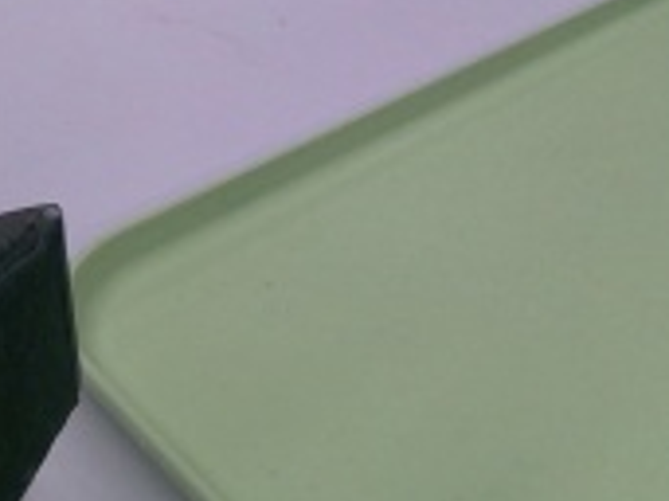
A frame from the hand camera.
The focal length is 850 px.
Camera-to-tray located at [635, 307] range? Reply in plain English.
It's 8.9 in away.
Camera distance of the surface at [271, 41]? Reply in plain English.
About 13.8 in.
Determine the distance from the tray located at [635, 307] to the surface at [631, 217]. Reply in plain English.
Approximately 1.6 in.
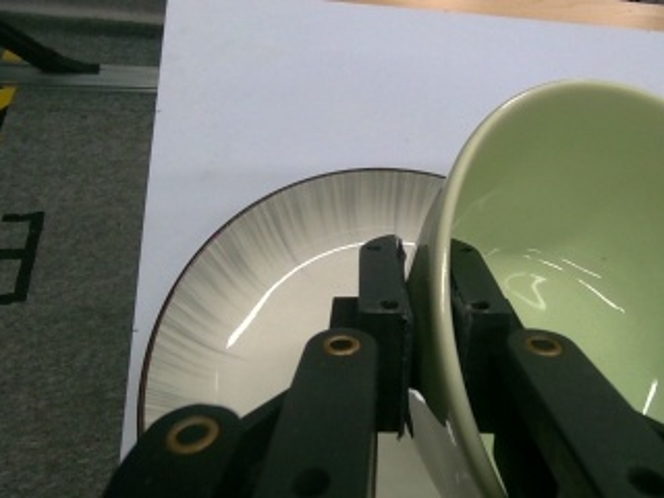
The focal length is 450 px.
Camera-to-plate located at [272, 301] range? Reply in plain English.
It's 7.4 in away.
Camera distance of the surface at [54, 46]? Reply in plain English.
About 46.9 in.
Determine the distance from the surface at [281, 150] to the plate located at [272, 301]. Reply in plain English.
Approximately 3.6 in.
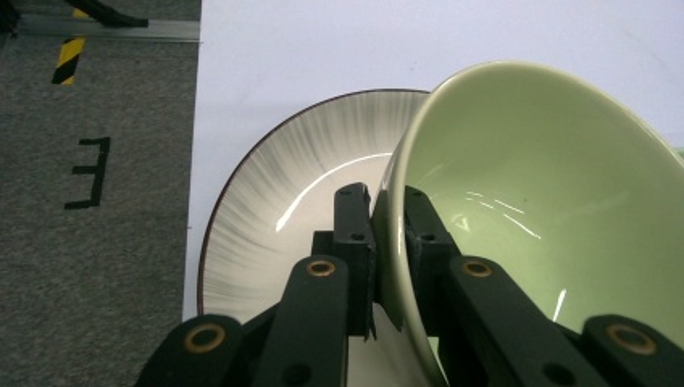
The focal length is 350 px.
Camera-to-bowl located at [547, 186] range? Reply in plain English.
It's 5.3 in away.
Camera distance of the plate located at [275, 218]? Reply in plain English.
About 6.2 in.
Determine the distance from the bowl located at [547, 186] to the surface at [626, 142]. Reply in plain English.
Approximately 1.3 in.
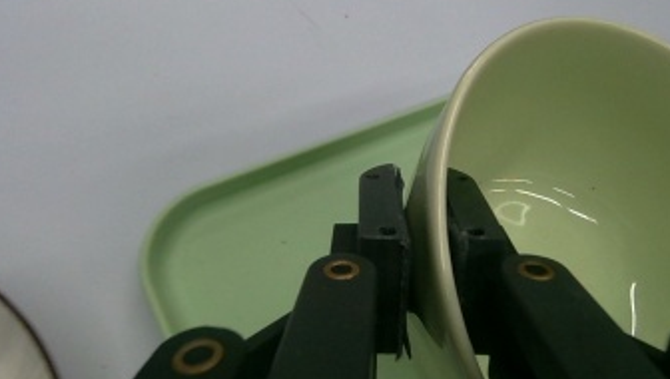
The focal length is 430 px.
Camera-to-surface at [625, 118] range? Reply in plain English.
It's 4.3 in away.
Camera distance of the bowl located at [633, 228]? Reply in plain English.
About 4.8 in.
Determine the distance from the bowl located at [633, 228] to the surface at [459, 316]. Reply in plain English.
Approximately 3.6 in.
